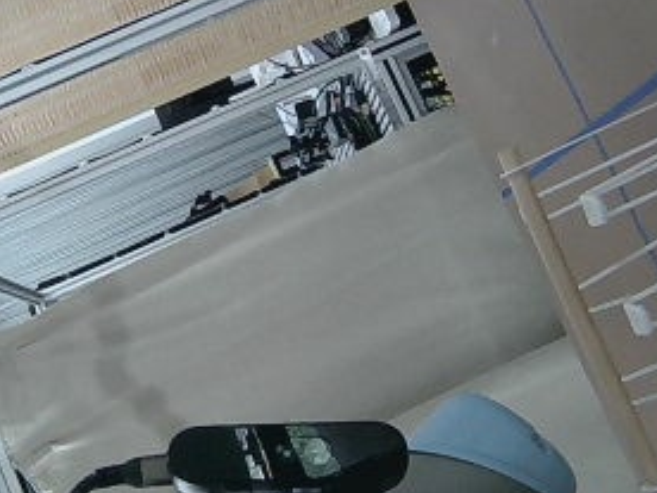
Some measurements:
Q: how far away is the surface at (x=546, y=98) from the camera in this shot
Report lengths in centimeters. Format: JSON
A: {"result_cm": 97.9}
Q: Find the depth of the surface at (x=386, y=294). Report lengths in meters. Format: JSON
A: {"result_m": 1.635}
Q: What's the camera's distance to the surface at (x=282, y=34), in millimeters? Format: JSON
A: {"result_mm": 1771}
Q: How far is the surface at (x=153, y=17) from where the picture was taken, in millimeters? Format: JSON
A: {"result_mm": 1704}
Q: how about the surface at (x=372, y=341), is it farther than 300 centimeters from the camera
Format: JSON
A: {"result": false}
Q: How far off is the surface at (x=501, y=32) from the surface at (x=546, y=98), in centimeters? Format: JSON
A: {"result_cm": 8.9}
